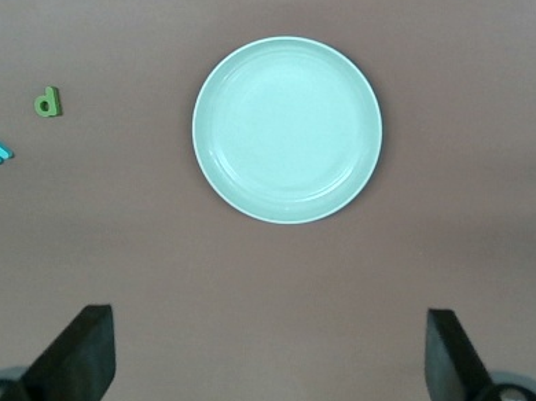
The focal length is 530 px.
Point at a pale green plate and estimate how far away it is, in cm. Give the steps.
Location: (287, 129)
Endpoints: (191, 130), (382, 130)
Size in pixels = 382 - 191 = 191 px
Real size: about 19.9 cm
Distance from the camera = focal length * real size / size in pixels = 530 * 19.9 / 191 = 55.2 cm
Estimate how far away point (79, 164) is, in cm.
59.6
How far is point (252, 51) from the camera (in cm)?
54.8
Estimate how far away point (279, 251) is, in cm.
60.0
